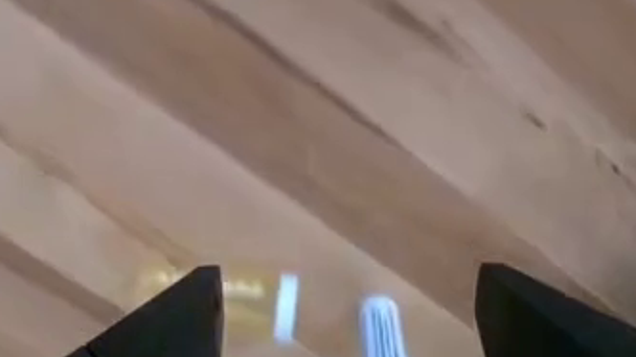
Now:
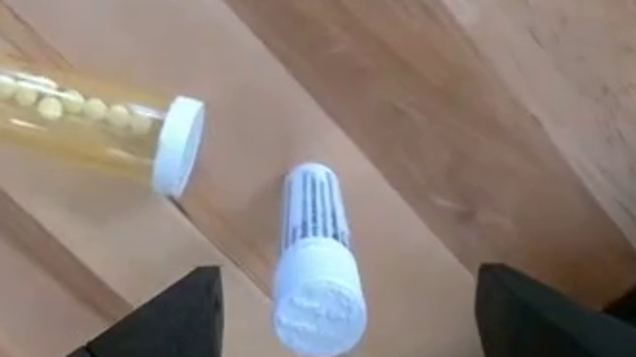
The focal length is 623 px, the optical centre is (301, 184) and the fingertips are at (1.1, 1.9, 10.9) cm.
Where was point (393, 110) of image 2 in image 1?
[426, 254]
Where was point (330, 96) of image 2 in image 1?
[380, 252]
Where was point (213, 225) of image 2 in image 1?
[314, 341]
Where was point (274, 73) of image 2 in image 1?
[339, 244]
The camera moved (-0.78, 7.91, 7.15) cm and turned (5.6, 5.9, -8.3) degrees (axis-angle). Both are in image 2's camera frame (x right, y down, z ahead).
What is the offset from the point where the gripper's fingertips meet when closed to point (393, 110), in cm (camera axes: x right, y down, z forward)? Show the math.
In image 1: (426, 254)
Lens distortion: small
Without the rotation = (426, 254) rotated by (-5.6, -5.9, 8.3) degrees = (346, 328)
Disparity in y = 328 - 110 = 218 px
Pixels from centre = 328 - 184 = 144 px
Depth = (focal length * move down - pixels from centre * move ahead) / disparity = (623 * 7.91 - 144 * 7.15) / 218 = (4927.93 - 1029.6) / 218 = 3898.33 / 218 = 17.9 cm
Right of the camera = (x - centre x) * depth / focal length = (393 - 301) * 17.9 / 623 = 2.6 cm
Down from the camera = (y - centre y) * depth / focal length = (110 - 184) * 17.9 / 623 = -2.1 cm
Offset = (right, down, depth) - fingertips = (2.6, -2.1, 17.9) - (1.1, 1.9, 10.9) = (1.5, -4.0, 7.0) cm
Would the fingertips close on that exact spot? no
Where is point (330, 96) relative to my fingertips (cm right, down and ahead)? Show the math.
In image 1: (380, 252)
Lens distortion: small
Without the rotation = (380, 252) rotated by (-5.6, -5.9, 8.3) degrees = (301, 320)
Disparity in y = 320 - 96 = 224 px
Pixels from centre = 320 - 184 = 136 px
Depth = (focal length * move down - pixels from centre * move ahead) / disparity = (623 * 7.91 - 136 * 7.15) / 224 = (4927.93 - 972.4) / 224 = 3955.53 / 224 = 17.7 cm
Right of the camera = (x - centre x) * depth / focal length = (330 - 301) * 17.7 / 623 = 0.8 cm
Down from the camera = (y - centre y) * depth / focal length = (96 - 184) * 17.7 / 623 = -2.5 cm
Offset = (right, down, depth) - fingertips = (0.8, -2.5, 17.7) - (1.1, 1.9, 10.9) = (-0.3, -4.4, 6.8) cm
Would the fingertips close on that exact spot? no
